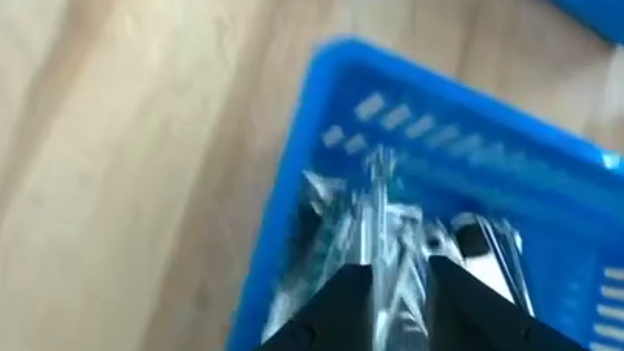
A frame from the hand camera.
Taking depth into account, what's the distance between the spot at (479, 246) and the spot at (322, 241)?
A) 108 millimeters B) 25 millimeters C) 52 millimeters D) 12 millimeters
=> C) 52 millimeters
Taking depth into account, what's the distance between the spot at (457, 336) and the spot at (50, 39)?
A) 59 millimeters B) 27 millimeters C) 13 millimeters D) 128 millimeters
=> D) 128 millimeters
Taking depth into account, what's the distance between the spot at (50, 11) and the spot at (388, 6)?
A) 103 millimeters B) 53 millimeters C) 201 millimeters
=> A) 103 millimeters
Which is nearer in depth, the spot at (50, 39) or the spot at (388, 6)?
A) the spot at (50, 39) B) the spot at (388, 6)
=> A) the spot at (50, 39)
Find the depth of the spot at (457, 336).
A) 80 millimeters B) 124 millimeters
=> A) 80 millimeters
